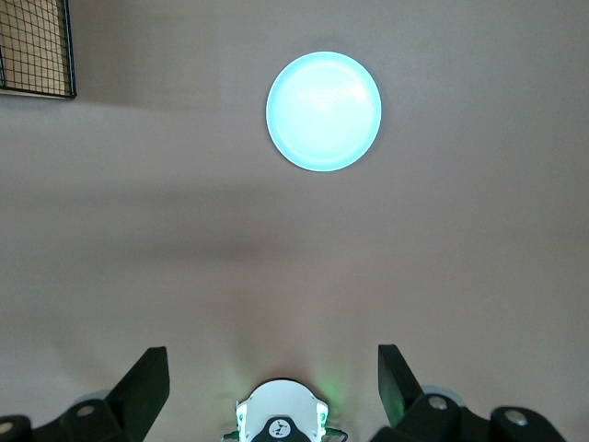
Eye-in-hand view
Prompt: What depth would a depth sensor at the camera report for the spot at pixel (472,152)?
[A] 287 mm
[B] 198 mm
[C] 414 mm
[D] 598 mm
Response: [D] 598 mm

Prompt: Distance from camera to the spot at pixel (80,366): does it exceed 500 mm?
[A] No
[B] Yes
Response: [B] Yes

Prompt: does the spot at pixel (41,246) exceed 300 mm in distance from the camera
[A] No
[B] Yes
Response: [B] Yes

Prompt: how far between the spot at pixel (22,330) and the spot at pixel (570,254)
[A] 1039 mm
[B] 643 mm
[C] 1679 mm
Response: [A] 1039 mm

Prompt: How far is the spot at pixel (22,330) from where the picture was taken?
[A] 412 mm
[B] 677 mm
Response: [B] 677 mm

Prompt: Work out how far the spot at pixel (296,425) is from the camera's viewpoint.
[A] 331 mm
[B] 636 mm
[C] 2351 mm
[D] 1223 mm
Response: [B] 636 mm

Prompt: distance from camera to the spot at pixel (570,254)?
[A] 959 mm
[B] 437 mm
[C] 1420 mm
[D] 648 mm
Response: [D] 648 mm

